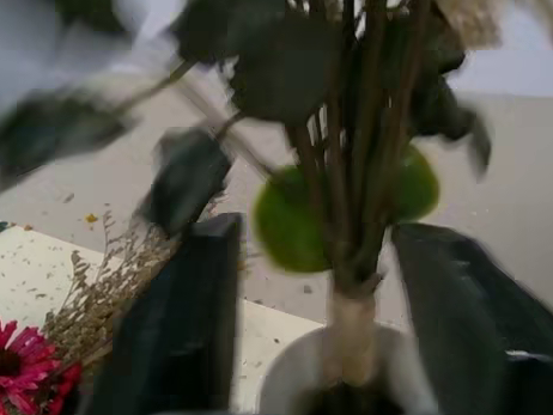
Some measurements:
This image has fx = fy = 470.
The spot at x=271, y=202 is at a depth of 13 cm.
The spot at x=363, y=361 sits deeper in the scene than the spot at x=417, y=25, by 4 cm.
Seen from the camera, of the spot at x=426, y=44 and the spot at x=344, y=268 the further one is the spot at x=344, y=268.
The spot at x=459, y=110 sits 12 cm from the camera.
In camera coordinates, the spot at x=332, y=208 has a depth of 12 cm.
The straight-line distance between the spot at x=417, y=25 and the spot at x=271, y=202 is 6 cm.
